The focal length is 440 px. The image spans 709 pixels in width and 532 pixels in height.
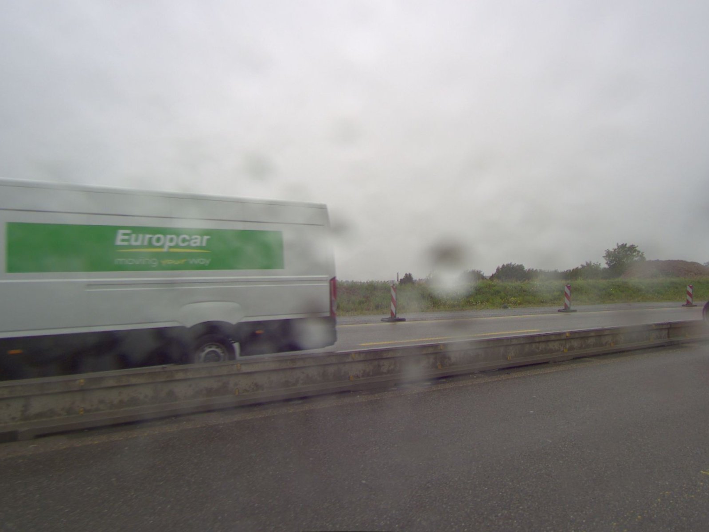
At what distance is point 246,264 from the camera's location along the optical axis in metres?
6.24

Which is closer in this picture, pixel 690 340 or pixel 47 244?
pixel 47 244

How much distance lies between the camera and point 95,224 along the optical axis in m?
5.33

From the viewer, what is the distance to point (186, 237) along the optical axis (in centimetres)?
587

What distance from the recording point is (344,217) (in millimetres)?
7155

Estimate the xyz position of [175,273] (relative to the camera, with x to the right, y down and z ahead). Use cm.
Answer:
(-236, 10, 573)

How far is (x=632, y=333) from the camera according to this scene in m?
8.36

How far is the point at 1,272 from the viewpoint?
480 centimetres

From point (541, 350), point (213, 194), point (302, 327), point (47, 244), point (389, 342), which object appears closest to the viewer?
point (47, 244)

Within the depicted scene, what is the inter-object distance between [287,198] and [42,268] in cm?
325

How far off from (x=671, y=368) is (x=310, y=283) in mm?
6583

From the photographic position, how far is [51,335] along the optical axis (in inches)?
197

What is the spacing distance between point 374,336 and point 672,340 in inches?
216

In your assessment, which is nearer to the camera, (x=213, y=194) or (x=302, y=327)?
(x=213, y=194)

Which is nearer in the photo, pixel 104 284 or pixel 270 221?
pixel 104 284

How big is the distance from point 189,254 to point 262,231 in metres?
1.09

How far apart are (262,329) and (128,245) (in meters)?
2.06

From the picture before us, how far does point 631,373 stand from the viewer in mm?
8143

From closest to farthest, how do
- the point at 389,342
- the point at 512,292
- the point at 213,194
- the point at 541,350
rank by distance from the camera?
1. the point at 213,194
2. the point at 389,342
3. the point at 541,350
4. the point at 512,292

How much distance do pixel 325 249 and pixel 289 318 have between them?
1.19 m

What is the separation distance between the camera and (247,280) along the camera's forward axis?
20.4 ft

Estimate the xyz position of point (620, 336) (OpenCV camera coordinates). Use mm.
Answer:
(5507, 1405, 9090)

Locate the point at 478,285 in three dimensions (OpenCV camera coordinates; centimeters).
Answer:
(832, 124, 2927)
